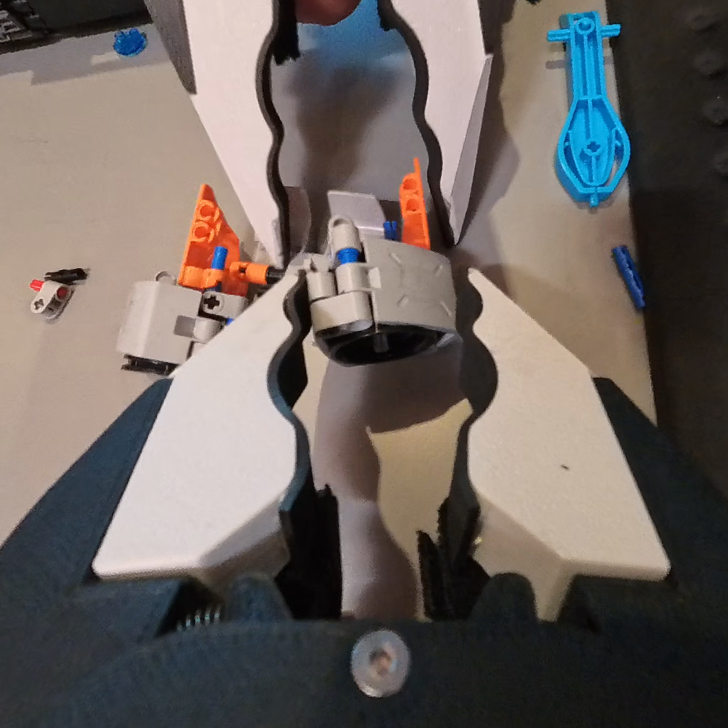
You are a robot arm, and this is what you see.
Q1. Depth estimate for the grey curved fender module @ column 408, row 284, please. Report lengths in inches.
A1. That's 5.1in.

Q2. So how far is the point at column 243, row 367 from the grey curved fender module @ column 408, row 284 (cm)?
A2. Close to 5.3cm.

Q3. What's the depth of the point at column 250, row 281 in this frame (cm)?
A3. It's roughly 18.8cm from the lens.

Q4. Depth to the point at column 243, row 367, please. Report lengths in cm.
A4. The point at column 243, row 367 sits about 9.6cm away.

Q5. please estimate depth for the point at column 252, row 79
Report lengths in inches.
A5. Roughly 5.5in from the viewpoint.

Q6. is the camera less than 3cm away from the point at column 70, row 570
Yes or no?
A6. No.

